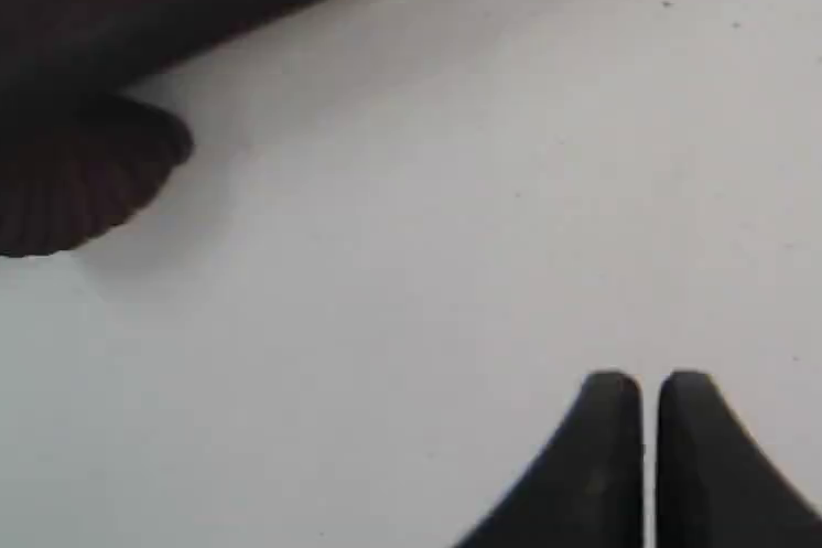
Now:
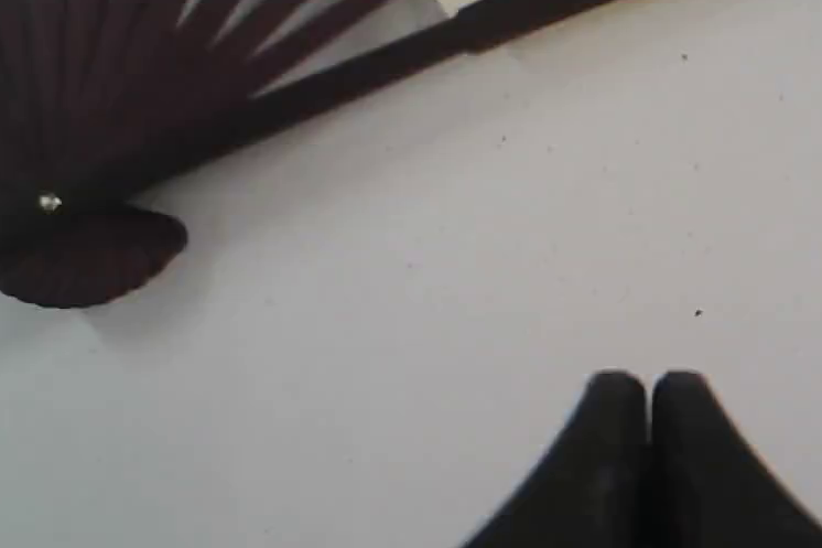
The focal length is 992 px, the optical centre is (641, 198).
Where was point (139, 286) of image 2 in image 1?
[121, 221]
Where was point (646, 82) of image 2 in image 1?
out of view
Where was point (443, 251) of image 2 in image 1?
[569, 181]
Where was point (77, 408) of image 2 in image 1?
[65, 370]
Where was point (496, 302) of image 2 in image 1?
[646, 260]
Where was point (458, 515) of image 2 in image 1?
hidden
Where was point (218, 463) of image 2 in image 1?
[260, 453]
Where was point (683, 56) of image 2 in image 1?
out of view
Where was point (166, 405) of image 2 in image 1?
[184, 373]
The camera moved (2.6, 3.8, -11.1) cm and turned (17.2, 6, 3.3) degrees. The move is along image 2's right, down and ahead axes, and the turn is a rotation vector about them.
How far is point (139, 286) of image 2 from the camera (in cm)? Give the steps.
In image 1: (121, 221)
Lens distortion: small
Without the rotation = (121, 221) rotated by (-17.2, -6, -3.3) degrees = (-47, 581)
Parallax in y = 581 - 286 = 295 px
Pixels from centre = 581 - 198 = 383 px
Depth = (focal length * move down - pixels from centre * move ahead) / parallax = (992 * 3.8 - 383 * (-11.1)) / 295 = (3769.6 - (-4251.3)) / 295 = 8020.9 / 295 = 27.2 cm
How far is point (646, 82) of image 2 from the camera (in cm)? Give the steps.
In image 1: out of view, so can't triangulate
Depth ~ 30.2 cm
